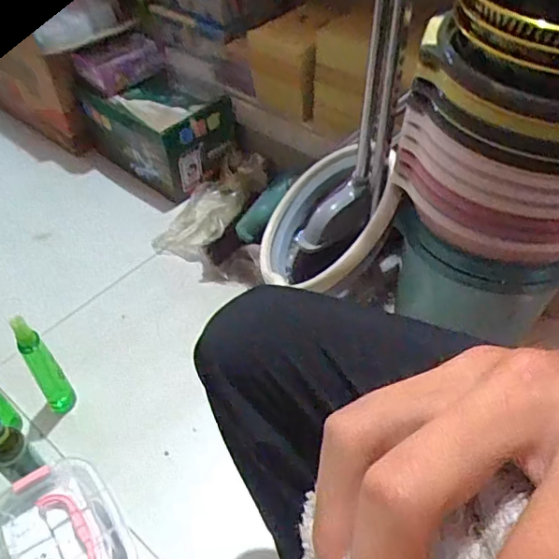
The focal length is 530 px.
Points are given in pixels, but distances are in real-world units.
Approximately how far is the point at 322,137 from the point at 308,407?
0.845m

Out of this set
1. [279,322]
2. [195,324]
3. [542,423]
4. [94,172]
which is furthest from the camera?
[94,172]

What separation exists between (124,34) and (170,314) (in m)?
0.676

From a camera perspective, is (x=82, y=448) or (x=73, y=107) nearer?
(x=82, y=448)

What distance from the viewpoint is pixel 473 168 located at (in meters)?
0.587

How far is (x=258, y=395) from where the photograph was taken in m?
0.427

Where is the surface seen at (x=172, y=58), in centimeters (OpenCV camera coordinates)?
(-26.4, -54.5, 131.9)

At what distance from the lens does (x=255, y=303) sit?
461 millimetres

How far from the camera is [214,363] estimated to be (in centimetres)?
43.8

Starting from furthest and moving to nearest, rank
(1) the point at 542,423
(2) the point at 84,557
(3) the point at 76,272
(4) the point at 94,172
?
(4) the point at 94,172
(3) the point at 76,272
(2) the point at 84,557
(1) the point at 542,423

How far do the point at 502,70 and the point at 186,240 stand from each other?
2.404 feet

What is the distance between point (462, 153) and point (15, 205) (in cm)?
95.6

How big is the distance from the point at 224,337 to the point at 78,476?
0.398 m

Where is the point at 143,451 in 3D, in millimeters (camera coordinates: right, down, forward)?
(-208, 264, 818)

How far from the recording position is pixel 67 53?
119.3 centimetres

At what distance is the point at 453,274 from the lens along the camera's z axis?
681 millimetres

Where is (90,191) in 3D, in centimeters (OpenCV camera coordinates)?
(-43.8, -20.4, 123.6)

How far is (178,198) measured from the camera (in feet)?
3.962

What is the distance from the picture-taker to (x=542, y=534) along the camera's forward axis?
113 mm

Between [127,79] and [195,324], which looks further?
[127,79]

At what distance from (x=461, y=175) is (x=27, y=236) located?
0.903 metres

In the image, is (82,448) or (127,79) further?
(127,79)

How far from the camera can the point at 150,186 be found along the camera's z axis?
48.19 inches
